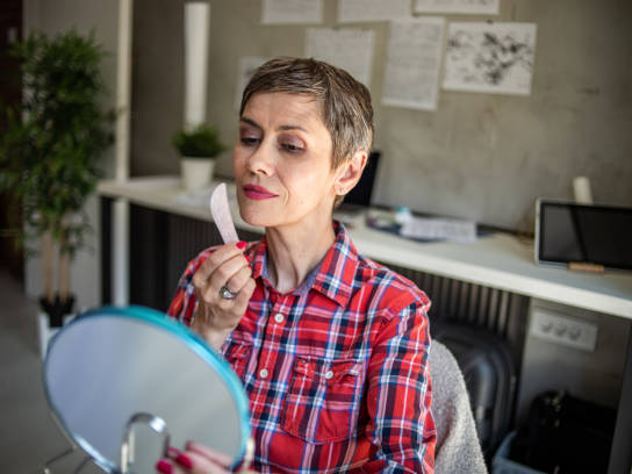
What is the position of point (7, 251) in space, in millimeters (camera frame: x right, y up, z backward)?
(-2507, -118, -4374)

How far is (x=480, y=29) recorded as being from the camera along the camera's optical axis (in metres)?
2.11

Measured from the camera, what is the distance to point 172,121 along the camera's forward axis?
321 cm

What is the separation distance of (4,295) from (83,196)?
1475mm

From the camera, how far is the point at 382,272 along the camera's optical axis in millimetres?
1080

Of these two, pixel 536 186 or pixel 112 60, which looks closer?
pixel 536 186

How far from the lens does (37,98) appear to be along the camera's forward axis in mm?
2641

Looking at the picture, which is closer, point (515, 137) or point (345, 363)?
point (345, 363)

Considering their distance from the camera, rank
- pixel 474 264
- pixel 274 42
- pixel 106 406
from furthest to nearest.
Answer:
pixel 274 42 > pixel 474 264 > pixel 106 406

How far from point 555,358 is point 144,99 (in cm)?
269

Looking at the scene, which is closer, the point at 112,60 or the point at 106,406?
the point at 106,406

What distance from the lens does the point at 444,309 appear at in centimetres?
218

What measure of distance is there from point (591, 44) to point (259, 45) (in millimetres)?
1536

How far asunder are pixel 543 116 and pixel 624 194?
396 millimetres

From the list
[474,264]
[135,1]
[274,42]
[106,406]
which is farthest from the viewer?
[135,1]

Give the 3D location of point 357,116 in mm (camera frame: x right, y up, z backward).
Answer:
(80, 234, -1056)

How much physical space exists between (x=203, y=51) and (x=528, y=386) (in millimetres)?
2124

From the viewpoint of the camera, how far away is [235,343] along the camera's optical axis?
3.48 feet

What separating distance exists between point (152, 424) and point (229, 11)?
273 centimetres

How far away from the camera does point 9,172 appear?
2.70 m

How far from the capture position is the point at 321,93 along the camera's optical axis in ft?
3.29

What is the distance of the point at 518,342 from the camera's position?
6.94 feet

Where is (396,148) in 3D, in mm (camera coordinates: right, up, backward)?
(354, 390, -2384)
